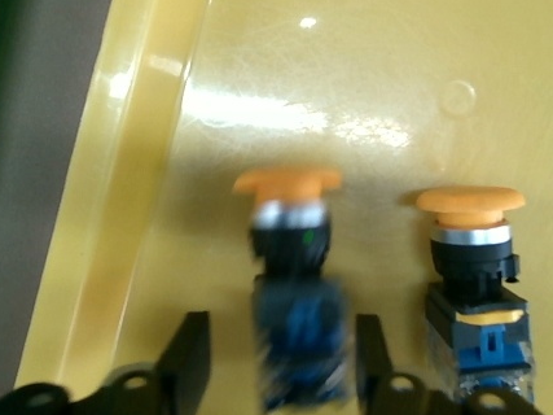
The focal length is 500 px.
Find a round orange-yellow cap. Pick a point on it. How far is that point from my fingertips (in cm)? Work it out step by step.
Where the fingertips would meet: at (285, 343), depth ≈ 16.4 cm
Round orange-yellow cap: at (460, 206), depth ≈ 18.3 cm
Forward = object depth − fingertip depth = 18.3 − 16.4 = 1.9 cm
Right of the fingertips ≈ 6.3 cm
Down from the fingertips ≈ -4.3 cm
Straight-line distance = √(forward² + right² + down²) = √(1.9² + 6.3² + (-4.3)²) = 7.9 cm
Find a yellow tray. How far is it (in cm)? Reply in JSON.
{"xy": [411, 21], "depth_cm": 20.3}
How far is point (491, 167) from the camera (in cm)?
20.9
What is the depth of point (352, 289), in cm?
20.5
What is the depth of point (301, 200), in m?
0.164
